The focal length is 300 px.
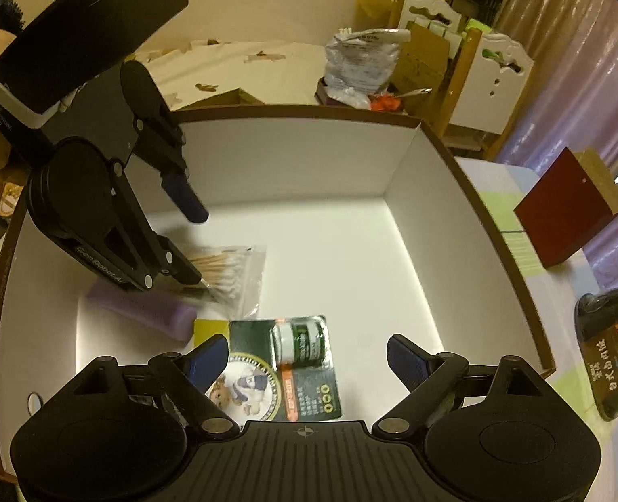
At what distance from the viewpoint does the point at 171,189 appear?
0.677 feet

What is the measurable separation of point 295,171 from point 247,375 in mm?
186

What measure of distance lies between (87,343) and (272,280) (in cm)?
17.7

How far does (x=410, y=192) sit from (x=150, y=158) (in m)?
0.23

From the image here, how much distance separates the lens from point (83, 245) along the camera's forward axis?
10.1 centimetres

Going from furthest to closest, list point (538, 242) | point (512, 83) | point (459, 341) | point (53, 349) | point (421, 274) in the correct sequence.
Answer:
1. point (512, 83)
2. point (538, 242)
3. point (421, 274)
4. point (459, 341)
5. point (53, 349)

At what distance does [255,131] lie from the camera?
9.01 inches

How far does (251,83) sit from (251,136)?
879mm

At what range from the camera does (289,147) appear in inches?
9.91

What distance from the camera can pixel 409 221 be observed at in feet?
0.96

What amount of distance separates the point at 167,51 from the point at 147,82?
4.388ft

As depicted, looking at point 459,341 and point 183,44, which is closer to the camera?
point 459,341

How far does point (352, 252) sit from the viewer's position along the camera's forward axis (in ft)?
0.95

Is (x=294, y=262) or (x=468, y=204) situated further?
(x=294, y=262)

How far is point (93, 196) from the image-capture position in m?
0.10

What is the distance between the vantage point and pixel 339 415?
205mm

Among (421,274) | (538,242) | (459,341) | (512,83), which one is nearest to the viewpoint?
(459,341)

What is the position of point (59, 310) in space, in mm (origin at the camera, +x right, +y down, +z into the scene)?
(-203, 46, 179)

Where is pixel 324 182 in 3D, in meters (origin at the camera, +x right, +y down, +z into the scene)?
(0.016, -0.070, 0.301)

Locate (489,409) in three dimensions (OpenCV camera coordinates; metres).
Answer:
(0.043, 0.037, 0.054)

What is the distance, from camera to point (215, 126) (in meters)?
0.21

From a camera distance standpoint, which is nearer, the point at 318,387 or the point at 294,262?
the point at 318,387

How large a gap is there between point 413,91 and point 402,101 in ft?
0.20
